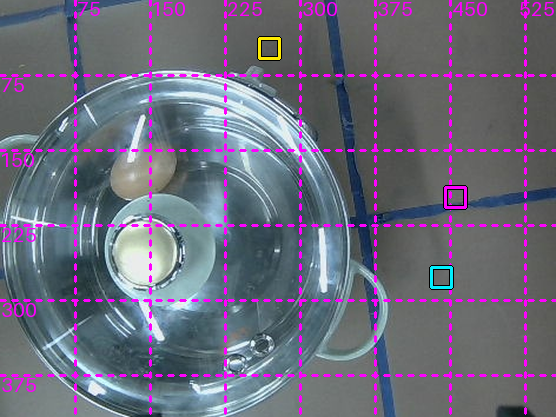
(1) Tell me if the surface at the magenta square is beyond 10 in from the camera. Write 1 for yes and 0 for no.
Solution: 1
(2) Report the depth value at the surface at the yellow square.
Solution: roughly 19.6 in
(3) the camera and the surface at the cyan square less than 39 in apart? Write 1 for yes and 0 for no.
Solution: 1
